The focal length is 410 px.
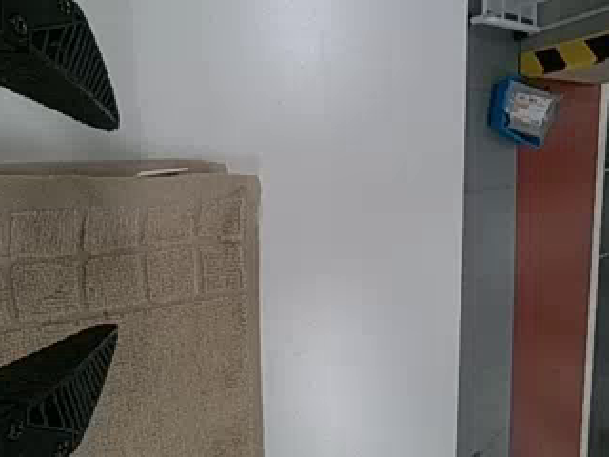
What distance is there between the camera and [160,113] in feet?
0.694

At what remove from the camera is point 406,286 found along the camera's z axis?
339mm

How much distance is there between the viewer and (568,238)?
234.5 cm

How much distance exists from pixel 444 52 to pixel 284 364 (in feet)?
0.885

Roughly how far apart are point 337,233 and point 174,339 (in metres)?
0.129

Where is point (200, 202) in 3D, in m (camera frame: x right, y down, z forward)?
(-0.058, -0.014, 0.225)

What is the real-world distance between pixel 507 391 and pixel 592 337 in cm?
100.0

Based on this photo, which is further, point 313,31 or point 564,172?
point 564,172

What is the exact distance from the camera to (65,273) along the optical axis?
18.9cm

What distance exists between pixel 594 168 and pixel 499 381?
1370 millimetres

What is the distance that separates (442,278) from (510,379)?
82.38 inches

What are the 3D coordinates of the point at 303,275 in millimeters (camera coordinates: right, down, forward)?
(-1, 31, 277)

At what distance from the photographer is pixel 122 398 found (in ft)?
0.699

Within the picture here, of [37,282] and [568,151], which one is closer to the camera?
[37,282]

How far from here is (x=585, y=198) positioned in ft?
7.946

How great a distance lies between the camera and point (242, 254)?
243 millimetres

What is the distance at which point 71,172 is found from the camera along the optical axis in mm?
189

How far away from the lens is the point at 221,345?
0.795 ft

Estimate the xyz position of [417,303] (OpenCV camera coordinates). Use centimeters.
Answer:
(9.3, 6.3, 34.9)

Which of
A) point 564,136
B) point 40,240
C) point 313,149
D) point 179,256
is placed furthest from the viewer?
point 564,136

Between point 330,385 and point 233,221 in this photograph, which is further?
point 330,385

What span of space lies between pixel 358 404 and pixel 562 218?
7.793ft

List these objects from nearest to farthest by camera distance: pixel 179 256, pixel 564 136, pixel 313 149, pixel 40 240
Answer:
pixel 40 240, pixel 179 256, pixel 313 149, pixel 564 136
